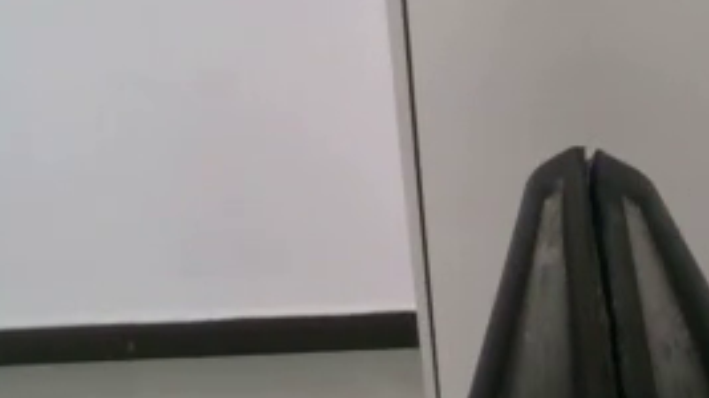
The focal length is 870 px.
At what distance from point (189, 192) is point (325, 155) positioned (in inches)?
6.65

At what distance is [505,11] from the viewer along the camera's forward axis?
519 mm

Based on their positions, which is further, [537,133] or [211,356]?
[211,356]

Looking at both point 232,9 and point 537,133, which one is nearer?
point 537,133

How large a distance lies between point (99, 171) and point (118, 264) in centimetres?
15.9

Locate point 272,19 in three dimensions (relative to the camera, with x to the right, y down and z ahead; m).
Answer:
(-0.076, -0.176, 0.891)

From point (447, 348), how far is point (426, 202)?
184 mm

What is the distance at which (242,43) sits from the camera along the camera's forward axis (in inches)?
35.98

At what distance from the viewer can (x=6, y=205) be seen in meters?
1.095

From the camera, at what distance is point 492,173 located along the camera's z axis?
610 millimetres

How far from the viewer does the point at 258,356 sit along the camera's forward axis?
4.104 feet

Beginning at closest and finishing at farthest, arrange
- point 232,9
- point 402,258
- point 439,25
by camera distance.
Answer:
1. point 439,25
2. point 232,9
3. point 402,258

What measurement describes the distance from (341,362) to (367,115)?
0.413 metres

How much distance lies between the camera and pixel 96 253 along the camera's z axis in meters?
1.143

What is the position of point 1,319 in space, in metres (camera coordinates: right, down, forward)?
(-0.453, 0.160, 1.244)

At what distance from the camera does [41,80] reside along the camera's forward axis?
3.166 ft

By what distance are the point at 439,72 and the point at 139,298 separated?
29.87 inches

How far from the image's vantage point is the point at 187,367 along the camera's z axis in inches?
49.32

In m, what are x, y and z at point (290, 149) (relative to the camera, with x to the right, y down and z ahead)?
(-0.066, -0.055, 1.009)

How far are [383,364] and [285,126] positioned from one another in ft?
1.327

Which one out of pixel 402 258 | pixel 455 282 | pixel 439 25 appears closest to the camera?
pixel 439 25

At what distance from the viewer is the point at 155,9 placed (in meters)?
0.896

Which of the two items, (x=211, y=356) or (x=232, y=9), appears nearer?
(x=232, y=9)
